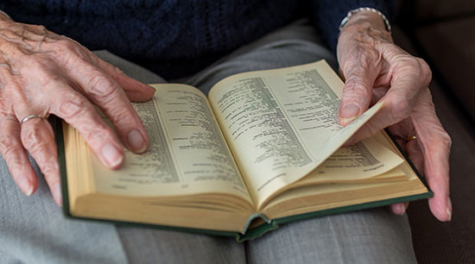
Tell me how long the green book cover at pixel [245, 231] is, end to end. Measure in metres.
It measures roughly 0.234 metres.
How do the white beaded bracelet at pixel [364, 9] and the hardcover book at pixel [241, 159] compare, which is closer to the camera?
The hardcover book, it seems.
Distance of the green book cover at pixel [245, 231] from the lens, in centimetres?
The camera is 41.9 centimetres from the green book cover at pixel [245, 231].
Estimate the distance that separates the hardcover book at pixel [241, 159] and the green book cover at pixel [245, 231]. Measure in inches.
Straight line: 2.0 inches.
